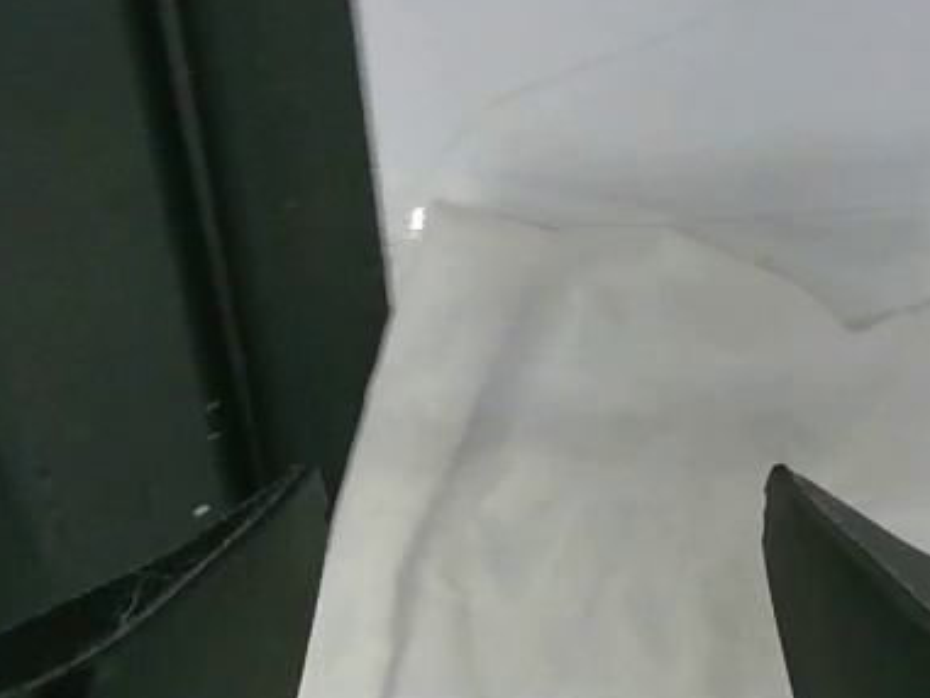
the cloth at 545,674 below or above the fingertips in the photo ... below
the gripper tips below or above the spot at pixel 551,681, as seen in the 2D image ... above
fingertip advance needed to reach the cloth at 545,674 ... 1.0 cm
